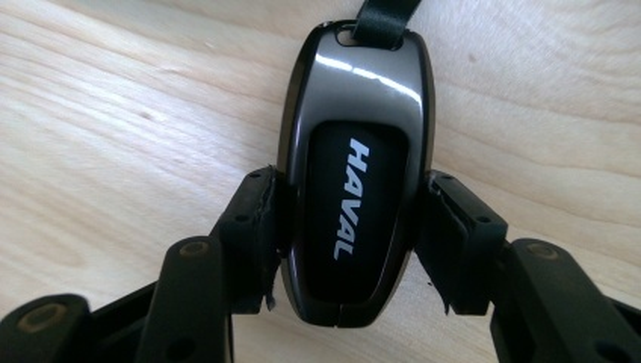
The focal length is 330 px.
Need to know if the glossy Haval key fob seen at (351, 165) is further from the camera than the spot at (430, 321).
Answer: no
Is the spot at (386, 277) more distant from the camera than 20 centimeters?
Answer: no
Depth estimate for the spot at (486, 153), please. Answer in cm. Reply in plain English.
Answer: In camera coordinates, the spot at (486, 153) has a depth of 10.5 centimeters.
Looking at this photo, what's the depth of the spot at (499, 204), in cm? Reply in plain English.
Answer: The spot at (499, 204) sits 11.1 centimeters from the camera.
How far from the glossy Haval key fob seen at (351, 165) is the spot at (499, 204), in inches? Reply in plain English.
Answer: A straight line from the spot at (499, 204) to the glossy Haval key fob seen at (351, 165) would be 2.5 inches long.
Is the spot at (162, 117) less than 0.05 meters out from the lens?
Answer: no
